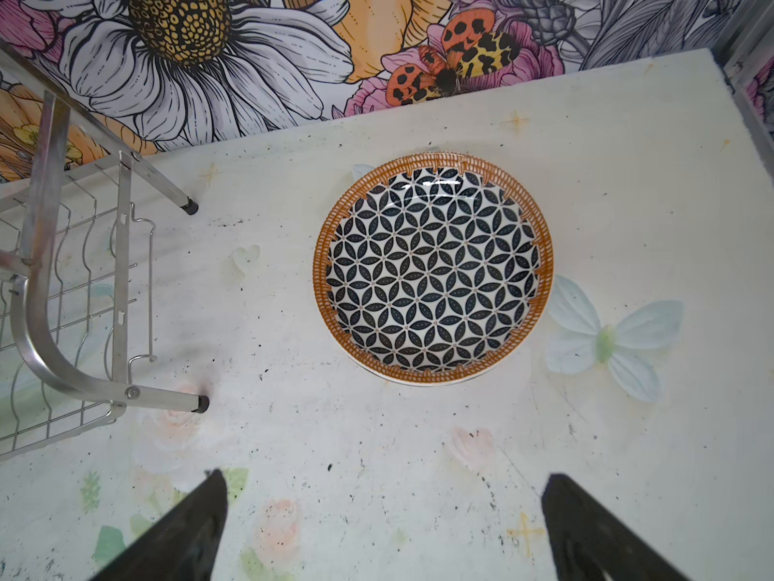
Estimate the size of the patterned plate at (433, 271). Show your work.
True size ~ 20.1 cm
Edges: (313, 280), (553, 255)
Size in the image = sqrt((553 - 313)**2 + (280 - 255)**2) = 241 px
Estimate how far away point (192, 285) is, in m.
0.37
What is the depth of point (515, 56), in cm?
37.1
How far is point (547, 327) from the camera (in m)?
0.29
